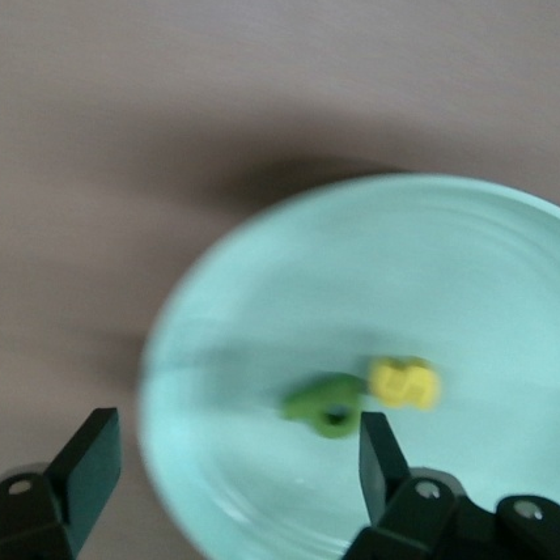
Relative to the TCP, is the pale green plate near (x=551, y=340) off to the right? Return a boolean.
true
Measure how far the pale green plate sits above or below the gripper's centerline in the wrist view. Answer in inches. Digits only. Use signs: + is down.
-0.8
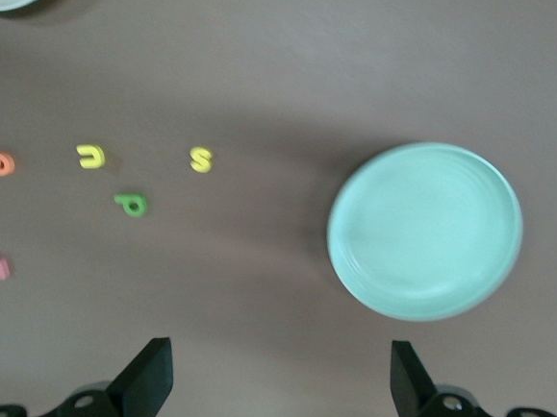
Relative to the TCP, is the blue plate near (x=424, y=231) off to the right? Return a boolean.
true
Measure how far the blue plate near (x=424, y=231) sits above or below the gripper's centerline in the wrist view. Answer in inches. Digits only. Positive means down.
-0.5
